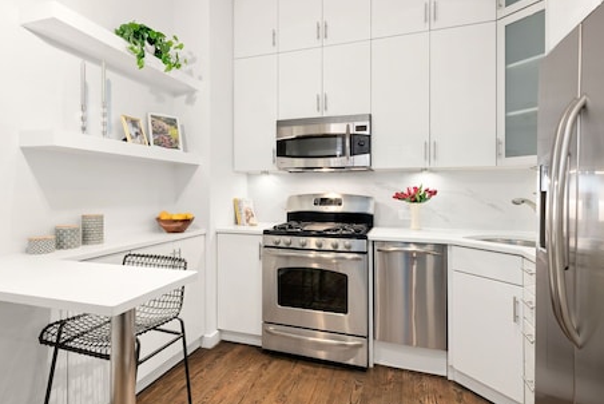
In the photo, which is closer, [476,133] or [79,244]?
[79,244]

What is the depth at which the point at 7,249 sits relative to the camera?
1.66 m

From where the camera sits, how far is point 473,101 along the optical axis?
2743 mm

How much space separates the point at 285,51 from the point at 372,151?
112 cm

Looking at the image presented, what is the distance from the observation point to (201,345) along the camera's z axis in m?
2.86

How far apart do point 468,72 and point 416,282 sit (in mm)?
1527

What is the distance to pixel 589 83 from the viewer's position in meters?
1.17

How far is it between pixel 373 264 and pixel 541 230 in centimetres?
121

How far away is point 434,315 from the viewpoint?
251cm

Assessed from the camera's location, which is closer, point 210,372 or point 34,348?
point 34,348

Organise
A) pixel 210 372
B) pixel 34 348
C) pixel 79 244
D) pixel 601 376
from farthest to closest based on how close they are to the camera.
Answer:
1. pixel 210 372
2. pixel 79 244
3. pixel 34 348
4. pixel 601 376

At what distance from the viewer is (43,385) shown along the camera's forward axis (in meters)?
1.50

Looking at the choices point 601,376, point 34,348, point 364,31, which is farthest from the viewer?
point 364,31

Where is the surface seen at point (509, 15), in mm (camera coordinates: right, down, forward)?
(1372, -1246, 2593)

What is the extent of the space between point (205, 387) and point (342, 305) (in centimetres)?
104

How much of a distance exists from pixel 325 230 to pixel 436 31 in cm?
167

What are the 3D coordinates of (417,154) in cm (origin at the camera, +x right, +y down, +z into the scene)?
(85, -36, 288)

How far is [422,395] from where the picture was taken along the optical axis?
2.33 m

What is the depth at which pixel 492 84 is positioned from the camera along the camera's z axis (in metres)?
2.70

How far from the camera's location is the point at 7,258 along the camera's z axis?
156cm

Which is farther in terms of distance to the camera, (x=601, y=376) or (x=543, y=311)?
(x=543, y=311)

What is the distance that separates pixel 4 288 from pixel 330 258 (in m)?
1.91

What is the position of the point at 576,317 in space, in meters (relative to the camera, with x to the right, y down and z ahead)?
(0.83, 0.35, 1.22)
